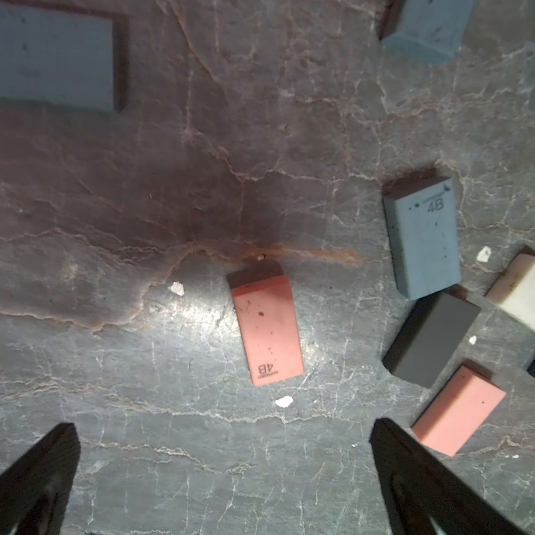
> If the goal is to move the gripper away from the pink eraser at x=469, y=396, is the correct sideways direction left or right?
left
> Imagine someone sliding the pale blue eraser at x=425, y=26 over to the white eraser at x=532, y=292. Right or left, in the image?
right
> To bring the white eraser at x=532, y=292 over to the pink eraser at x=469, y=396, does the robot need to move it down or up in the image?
down
